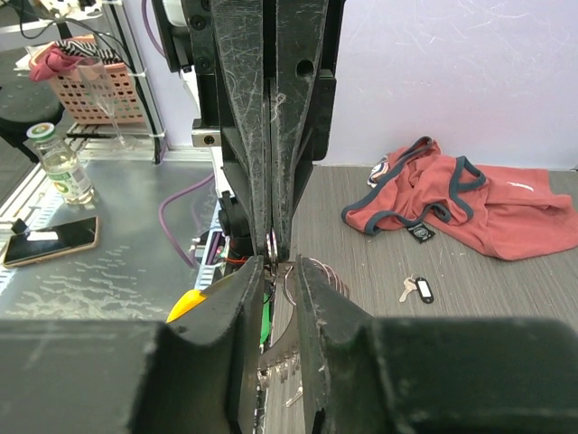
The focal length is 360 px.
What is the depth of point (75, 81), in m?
0.840
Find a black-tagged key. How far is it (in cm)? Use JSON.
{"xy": [420, 289], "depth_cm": 58.5}
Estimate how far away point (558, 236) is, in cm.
64.3
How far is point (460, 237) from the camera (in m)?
0.653
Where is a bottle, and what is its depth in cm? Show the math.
Position in the image: (59, 164)
Edge pixels: (39, 124), (83, 204)
Span in the image = √((83 - 39)² + (204 - 124)²) = 91 px
Actual span ≈ 17.3 cm
Depth = focal length × actual span / span in the image = 360 × 17.3 / 91 = 68.4 cm
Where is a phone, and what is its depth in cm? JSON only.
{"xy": [50, 240], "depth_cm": 67.1}
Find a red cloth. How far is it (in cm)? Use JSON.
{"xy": [470, 199], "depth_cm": 69.6}
